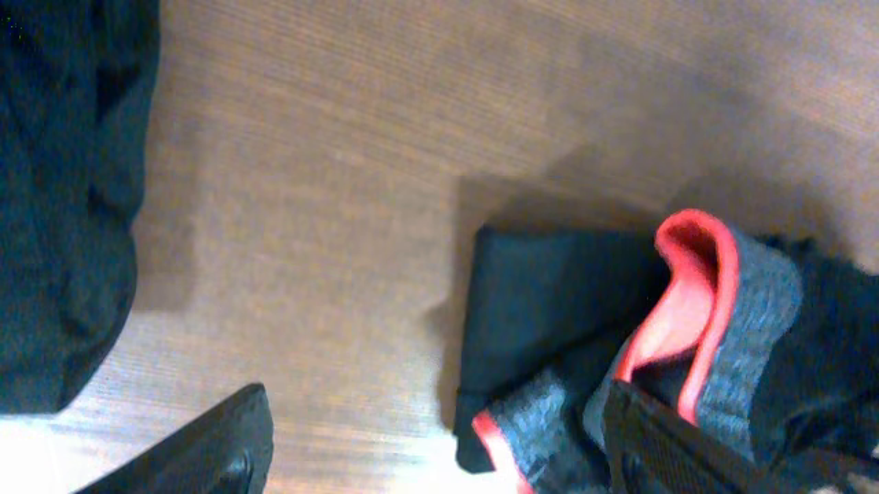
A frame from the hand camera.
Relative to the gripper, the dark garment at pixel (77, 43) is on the left.
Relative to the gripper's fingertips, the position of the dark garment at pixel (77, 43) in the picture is higher.
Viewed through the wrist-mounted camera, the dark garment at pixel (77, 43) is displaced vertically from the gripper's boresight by 2.7 inches up.
